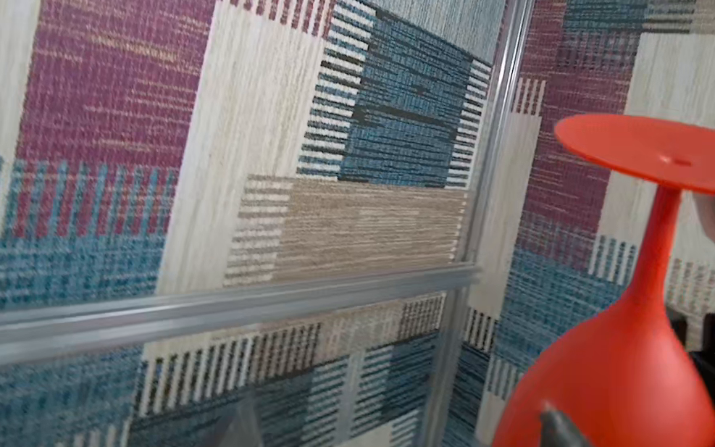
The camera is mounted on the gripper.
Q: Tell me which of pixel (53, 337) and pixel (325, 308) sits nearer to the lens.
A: pixel (53, 337)
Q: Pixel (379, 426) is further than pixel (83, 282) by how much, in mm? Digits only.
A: 424
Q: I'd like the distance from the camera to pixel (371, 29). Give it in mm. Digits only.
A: 602
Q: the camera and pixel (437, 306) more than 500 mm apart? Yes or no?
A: yes
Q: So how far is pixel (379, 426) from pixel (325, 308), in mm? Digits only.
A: 353
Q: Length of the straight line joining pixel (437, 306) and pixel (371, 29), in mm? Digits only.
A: 519
